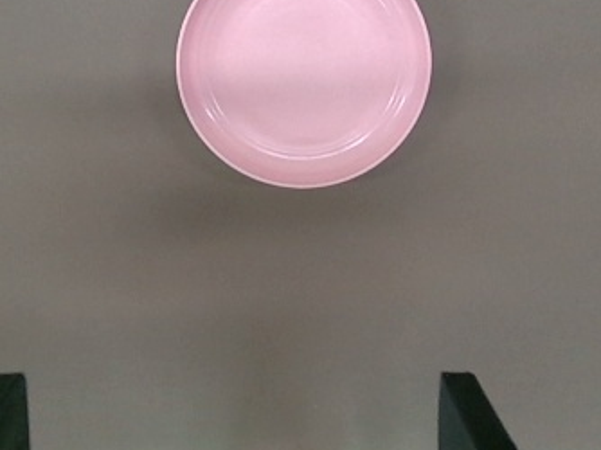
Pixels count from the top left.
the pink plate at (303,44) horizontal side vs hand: right
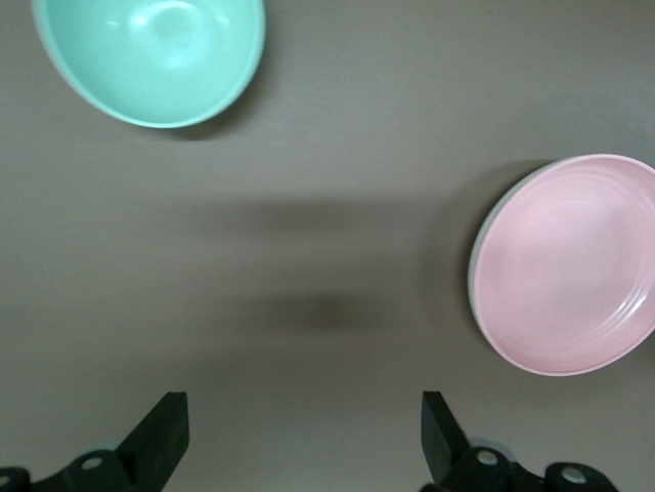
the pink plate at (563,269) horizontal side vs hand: right
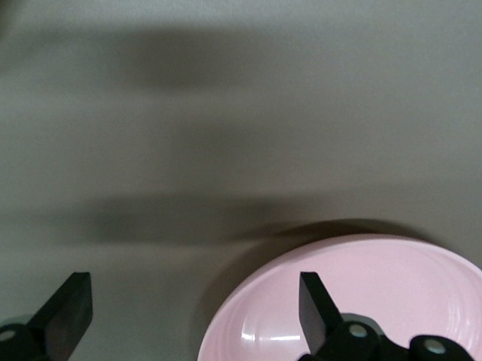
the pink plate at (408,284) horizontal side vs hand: right
